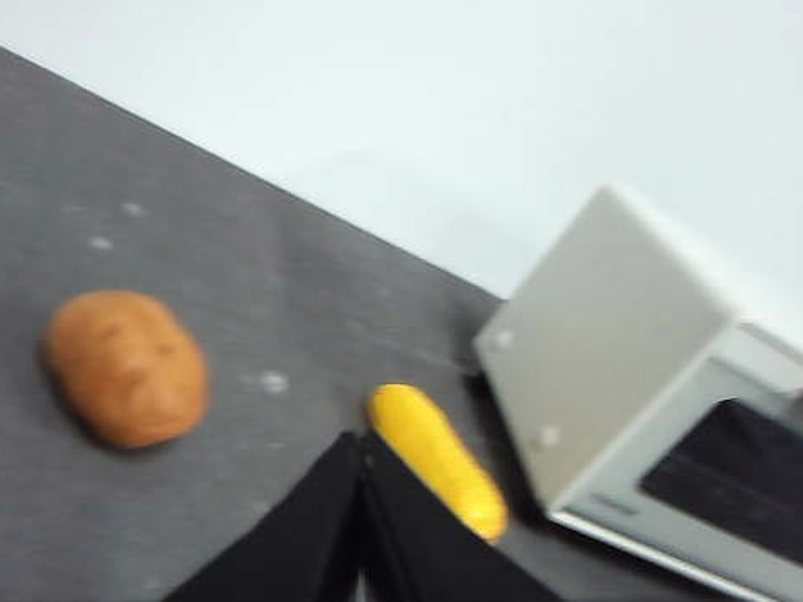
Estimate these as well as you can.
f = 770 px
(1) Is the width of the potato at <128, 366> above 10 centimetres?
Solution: No.
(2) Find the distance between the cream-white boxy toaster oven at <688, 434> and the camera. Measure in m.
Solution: 0.481 metres.
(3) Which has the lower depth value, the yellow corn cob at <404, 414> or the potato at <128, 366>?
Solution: The potato.
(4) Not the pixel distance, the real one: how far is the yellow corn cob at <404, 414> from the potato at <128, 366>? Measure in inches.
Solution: 7.9 inches.
